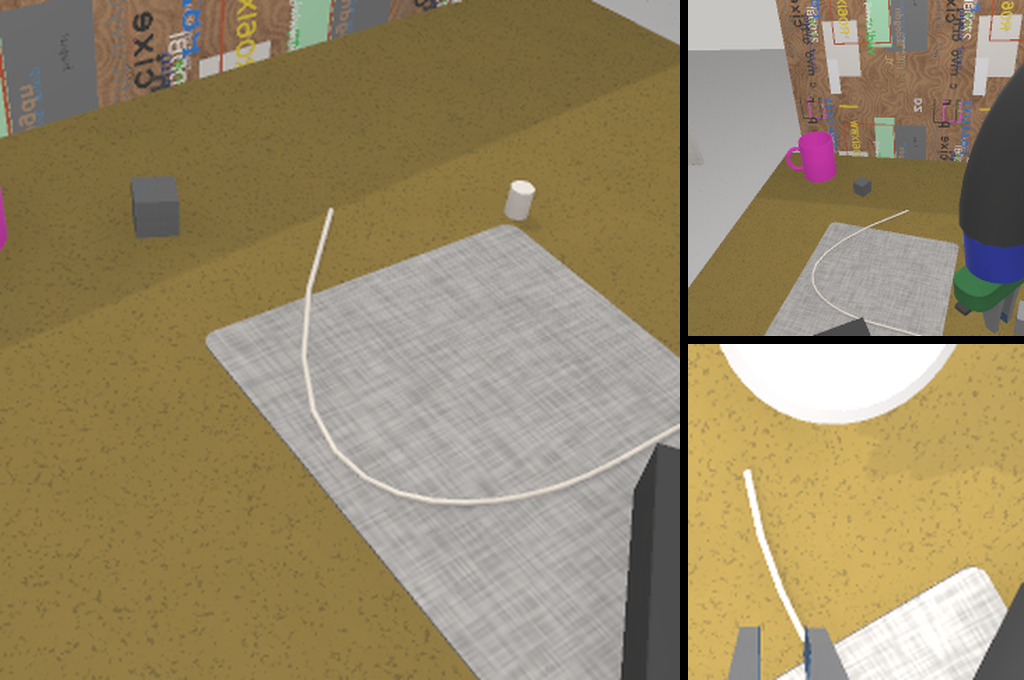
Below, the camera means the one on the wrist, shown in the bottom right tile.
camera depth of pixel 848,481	257 millimetres
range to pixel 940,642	291 millimetres
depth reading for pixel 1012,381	263 millimetres
